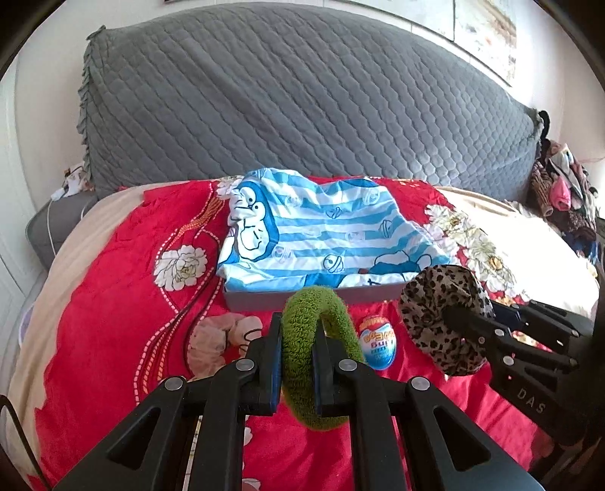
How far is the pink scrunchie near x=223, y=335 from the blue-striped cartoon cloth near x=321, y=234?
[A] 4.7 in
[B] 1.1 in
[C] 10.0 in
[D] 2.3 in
C
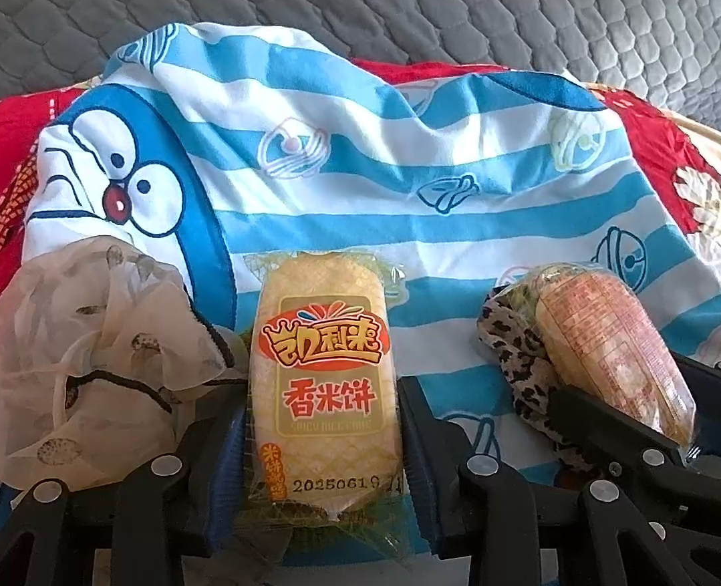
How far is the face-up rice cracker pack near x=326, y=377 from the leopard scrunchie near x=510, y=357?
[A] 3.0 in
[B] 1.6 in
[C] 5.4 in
A
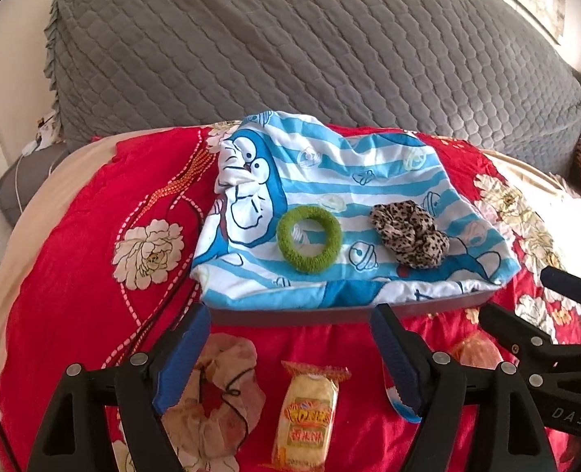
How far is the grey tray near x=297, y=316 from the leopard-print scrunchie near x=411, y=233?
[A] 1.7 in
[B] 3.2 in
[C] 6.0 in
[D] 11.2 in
C
